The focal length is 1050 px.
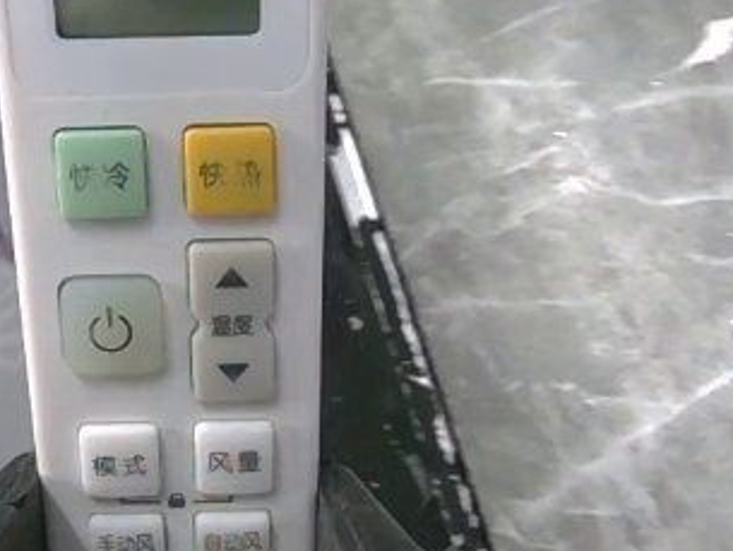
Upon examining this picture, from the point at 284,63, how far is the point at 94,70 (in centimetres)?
2.0

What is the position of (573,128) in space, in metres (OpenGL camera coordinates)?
(0.058, 0.042, -0.316)

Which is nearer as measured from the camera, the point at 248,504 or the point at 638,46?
the point at 248,504

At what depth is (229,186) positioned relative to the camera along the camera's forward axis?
11.5cm

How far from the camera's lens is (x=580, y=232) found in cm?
31.1

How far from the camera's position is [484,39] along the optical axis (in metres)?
0.336

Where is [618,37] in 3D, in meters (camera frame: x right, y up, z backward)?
(0.069, 0.066, -0.311)

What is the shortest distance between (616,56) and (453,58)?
54 millimetres

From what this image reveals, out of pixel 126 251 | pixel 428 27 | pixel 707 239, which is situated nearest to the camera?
pixel 126 251

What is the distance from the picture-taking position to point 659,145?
30.1cm

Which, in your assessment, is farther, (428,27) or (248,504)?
(428,27)

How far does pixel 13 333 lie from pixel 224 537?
357mm

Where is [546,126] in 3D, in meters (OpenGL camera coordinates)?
(0.051, 0.043, -0.320)

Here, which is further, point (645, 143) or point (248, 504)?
point (645, 143)

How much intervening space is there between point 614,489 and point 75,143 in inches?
8.79

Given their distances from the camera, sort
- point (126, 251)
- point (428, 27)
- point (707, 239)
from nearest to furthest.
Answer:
point (126, 251)
point (707, 239)
point (428, 27)

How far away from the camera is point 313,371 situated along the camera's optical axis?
125mm

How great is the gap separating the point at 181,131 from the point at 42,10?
19 millimetres

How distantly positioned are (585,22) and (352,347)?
123 mm

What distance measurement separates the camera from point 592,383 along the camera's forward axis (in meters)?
0.304

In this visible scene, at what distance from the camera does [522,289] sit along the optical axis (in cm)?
32.0

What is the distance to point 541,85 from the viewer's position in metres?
0.323

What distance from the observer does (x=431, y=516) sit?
0.328 meters
